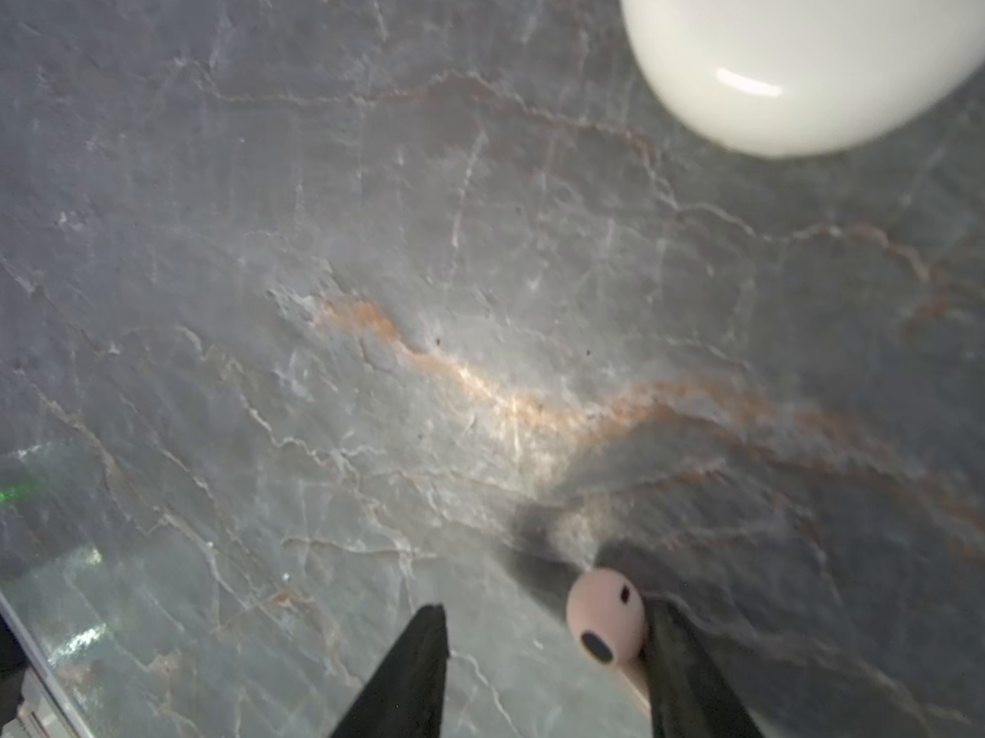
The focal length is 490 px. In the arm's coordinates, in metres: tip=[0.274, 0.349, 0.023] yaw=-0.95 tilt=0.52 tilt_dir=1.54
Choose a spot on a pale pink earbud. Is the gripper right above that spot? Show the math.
Pale pink earbud: at (603, 601)
Going straight down, the gripper lands at: (562, 597)
Gap right in the image ≈ 0.010 m
Gap up in the image ≈ 0.006 m
Image right, in the arm's axes = (cos(yaw), sin(yaw)) = (cos(-0.95), sin(-0.95)) = (0.582, -0.813)
Image up, in the arm's axes = (-sin(yaw), cos(yaw)) = (0.813, 0.582)
Move = gap right × image right + gap up × image up = 0.010 × (0.582, -0.813) + 0.006 × (0.813, 0.582) = (0.011, -0.005) m
Target = tip + move = (0.274, 0.349) + (0.011, -0.005) = (0.285, 0.344) m
Length of the move = √(0.011² + (-0.005)²) = 0.012 m
Lined up (within 0.02 m)? 0.012 < 0.02, so yes
